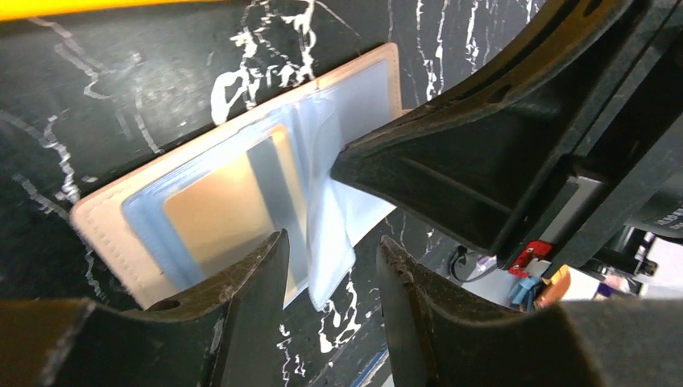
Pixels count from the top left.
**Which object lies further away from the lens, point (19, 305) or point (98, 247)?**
point (98, 247)

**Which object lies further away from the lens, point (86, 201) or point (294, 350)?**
point (294, 350)

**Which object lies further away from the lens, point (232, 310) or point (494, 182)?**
point (494, 182)

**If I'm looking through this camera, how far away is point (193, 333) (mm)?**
51

